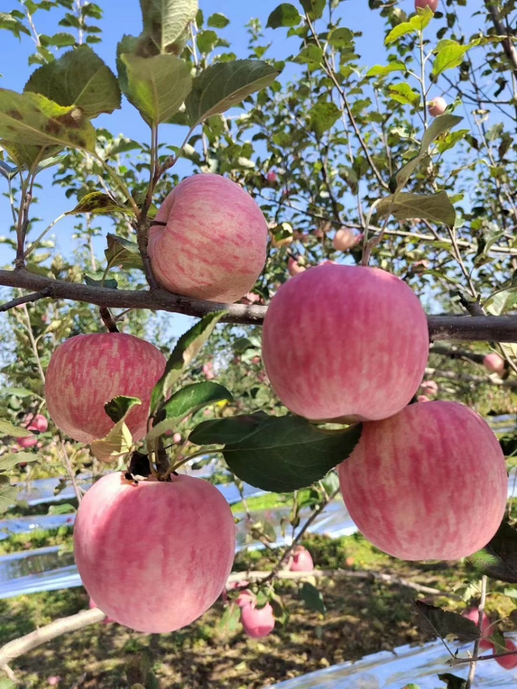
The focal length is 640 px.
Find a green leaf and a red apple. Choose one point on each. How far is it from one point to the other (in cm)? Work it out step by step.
Green leaf: pixel (277, 448), depth ≈ 30.2 cm
Red apple: pixel (426, 483), depth ≈ 31.9 cm
Difference across the image ≈ 7.8 cm
Depth difference = 31.9 - 30.2 = 1.7 cm
Distance = √(difference across the image² + depth difference²) = √(7.8² + 1.7²) = 8.0 cm
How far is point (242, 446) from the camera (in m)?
0.31
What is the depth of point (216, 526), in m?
0.34
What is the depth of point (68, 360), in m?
0.41
